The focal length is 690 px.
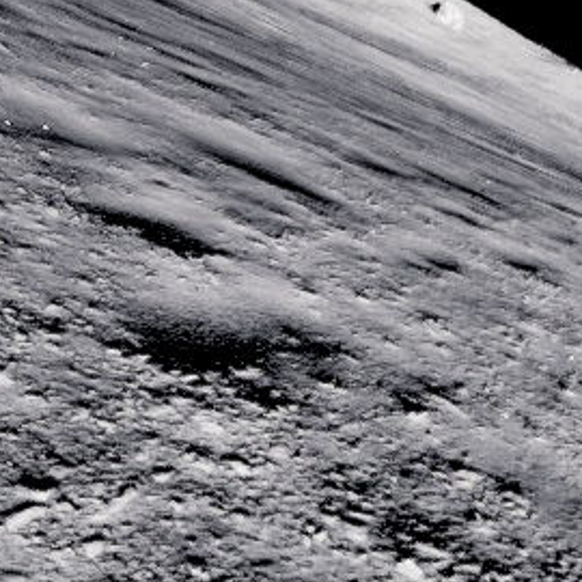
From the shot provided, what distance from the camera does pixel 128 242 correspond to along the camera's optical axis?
3214mm

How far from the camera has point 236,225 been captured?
13.0ft

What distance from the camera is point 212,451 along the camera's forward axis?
6.88 feet

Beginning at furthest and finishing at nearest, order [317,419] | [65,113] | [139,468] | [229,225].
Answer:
[65,113]
[229,225]
[317,419]
[139,468]

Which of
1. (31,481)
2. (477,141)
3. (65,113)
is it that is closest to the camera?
(31,481)

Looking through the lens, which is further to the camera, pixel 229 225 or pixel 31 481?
pixel 229 225

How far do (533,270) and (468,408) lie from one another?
336 cm

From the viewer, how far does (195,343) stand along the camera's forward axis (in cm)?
262

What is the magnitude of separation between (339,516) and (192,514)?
444mm

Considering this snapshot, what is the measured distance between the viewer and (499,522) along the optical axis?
228cm

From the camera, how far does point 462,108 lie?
26.5 meters

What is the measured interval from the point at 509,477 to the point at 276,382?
965 mm

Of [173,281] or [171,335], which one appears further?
[173,281]

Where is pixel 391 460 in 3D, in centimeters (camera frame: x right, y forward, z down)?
(36, 239, 59)

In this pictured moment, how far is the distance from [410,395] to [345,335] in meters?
0.46

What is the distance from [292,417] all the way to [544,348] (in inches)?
91.2

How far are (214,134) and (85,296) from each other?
3.38 m

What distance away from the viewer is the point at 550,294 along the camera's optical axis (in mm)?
5417

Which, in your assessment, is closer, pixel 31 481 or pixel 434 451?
pixel 31 481

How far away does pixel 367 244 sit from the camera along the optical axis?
183 inches

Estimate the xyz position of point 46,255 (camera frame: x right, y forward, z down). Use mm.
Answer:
(-923, 2819, -140)

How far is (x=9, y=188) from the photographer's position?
3.26 metres

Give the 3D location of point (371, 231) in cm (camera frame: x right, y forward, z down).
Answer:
(61, 495, -43)
